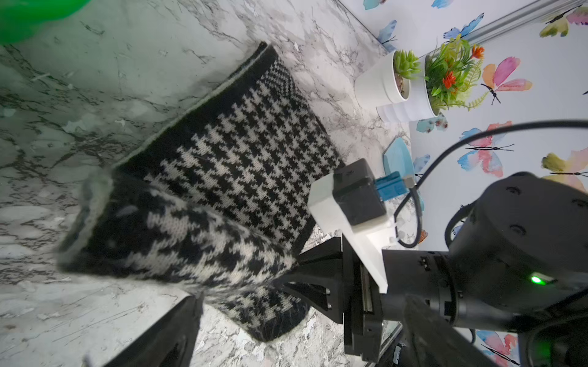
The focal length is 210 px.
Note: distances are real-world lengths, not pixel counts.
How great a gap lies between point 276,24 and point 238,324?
38.0 cm

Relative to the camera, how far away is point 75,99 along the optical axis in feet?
0.52

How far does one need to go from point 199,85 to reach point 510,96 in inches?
30.95

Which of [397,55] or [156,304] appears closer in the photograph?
[156,304]

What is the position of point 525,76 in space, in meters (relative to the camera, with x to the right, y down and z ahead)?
(0.606, -0.274, 0.545)

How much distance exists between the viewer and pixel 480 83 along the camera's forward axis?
2.008 feet

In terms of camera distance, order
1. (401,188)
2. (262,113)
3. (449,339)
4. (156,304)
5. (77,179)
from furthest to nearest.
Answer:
1. (262,113)
2. (156,304)
3. (77,179)
4. (401,188)
5. (449,339)

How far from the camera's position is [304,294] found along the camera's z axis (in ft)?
0.64

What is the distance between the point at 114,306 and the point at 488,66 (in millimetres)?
927

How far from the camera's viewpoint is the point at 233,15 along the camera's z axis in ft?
0.84

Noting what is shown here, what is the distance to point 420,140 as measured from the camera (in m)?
0.73

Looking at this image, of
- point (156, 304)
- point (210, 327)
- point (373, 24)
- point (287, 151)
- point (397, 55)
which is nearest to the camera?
point (156, 304)

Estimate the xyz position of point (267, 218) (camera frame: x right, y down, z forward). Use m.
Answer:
(-0.037, 0.038, 0.261)

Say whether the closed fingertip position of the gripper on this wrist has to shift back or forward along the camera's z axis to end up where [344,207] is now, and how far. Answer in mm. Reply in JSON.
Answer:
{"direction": "forward", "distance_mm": 38}

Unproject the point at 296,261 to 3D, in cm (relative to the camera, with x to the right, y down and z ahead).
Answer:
(0.0, 6.9, 20.2)

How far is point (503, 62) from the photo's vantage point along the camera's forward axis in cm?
57.4

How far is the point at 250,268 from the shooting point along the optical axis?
0.16 meters

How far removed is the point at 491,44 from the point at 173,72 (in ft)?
2.73

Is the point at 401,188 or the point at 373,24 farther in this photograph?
the point at 373,24

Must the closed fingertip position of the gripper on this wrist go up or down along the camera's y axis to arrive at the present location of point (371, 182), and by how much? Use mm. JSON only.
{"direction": "up", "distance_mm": 53}

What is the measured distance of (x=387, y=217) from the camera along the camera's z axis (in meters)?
0.13

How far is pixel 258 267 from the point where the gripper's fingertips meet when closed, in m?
0.08

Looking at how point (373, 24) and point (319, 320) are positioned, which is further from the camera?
point (373, 24)

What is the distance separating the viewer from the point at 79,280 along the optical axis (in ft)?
0.51

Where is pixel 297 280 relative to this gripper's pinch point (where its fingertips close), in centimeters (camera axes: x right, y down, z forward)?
(0.1, 3.1, 9.4)

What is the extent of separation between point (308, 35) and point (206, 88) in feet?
0.74

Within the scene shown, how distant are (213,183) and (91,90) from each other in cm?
11.6
